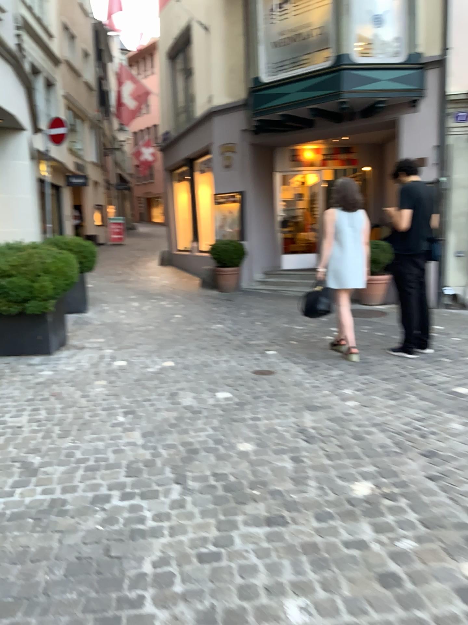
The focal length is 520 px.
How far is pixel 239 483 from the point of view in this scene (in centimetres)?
263

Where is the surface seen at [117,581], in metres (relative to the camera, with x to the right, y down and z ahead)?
(-0.42, 1.00, 1.90)

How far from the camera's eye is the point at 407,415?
3553 mm

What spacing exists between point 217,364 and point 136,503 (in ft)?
8.19

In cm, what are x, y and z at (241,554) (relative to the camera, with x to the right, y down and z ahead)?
(3, 98, 206)

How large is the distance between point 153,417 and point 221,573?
170cm

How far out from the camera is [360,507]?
94.1 inches

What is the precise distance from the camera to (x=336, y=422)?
3.44 metres

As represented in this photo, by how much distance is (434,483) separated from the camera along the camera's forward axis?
103 inches

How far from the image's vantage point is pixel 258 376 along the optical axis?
4523 mm

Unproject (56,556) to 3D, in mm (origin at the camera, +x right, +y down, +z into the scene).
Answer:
(-697, 988, 2059)

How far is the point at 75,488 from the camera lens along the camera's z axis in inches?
102

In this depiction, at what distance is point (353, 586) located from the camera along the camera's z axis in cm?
188

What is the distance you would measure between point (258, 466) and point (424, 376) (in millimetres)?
2263

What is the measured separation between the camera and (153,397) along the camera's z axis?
3938mm

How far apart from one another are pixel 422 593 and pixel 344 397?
213 centimetres

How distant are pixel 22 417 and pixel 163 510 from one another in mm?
1602
